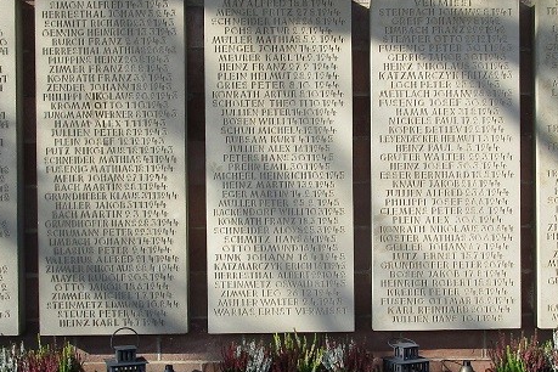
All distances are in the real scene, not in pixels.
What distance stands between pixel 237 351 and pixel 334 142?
1.20 meters

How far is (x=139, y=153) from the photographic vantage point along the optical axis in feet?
16.2

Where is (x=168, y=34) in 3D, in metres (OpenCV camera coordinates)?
(-0.58, -0.79, 4.93)

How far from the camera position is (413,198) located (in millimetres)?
4964

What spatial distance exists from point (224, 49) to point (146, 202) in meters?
0.90

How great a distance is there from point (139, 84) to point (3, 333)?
1489mm

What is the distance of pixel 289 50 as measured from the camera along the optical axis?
4947 mm

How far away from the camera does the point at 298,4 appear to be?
4950 mm

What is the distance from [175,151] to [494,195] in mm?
1692

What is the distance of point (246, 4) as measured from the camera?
4.95 metres

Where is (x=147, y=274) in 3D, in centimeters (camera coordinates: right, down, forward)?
(-69, 46, 495)

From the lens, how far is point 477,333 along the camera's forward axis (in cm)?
510

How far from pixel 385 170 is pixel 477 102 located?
1.97 feet

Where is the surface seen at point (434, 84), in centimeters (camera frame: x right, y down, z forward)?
(82, -54, 495)

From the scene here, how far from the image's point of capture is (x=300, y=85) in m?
4.95

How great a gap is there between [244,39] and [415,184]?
1.18m

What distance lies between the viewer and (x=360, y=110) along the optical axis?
16.6 feet

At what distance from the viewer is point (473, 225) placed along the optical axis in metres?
4.96
